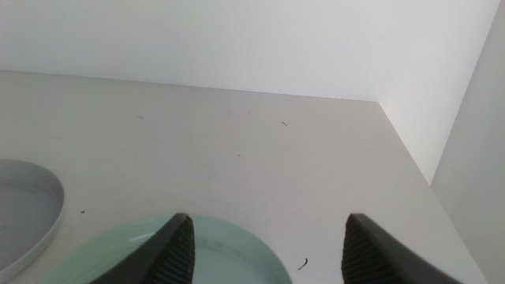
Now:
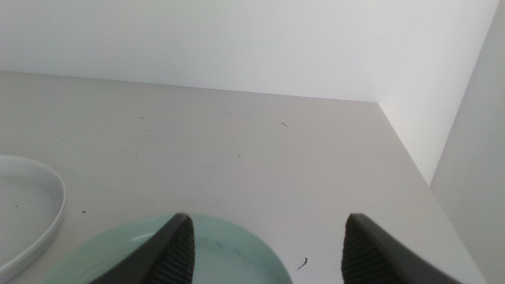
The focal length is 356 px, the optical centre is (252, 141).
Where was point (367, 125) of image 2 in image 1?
[367, 125]
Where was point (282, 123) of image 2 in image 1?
[283, 123]
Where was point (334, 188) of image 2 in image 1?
[334, 187]
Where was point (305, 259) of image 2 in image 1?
[306, 259]
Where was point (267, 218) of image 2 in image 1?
[267, 218]
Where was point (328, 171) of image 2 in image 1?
[329, 171]
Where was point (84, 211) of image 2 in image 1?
[82, 212]
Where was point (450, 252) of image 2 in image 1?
[451, 252]
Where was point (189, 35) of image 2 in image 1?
[189, 35]
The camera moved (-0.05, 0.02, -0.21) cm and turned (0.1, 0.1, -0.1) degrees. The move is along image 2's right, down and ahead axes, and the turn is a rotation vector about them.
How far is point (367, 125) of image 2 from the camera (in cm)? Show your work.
Match in image 1: (367, 125)
Lens distortion: small
Without the rotation = (367, 125) rotated by (-0.1, -0.1, 0.1) degrees = (366, 126)
Parallax in x = 366 - 367 = -1 px, too small to triangulate
Estimated depth: about 55.2 cm
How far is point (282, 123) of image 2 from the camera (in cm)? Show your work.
Match in image 1: (283, 123)
Lens distortion: small
Without the rotation = (283, 123) rotated by (-0.1, -0.1, 0.1) degrees = (282, 124)
Parallax in y = 124 - 123 = 1 px, too small to triangulate
Estimated depth: about 54.0 cm
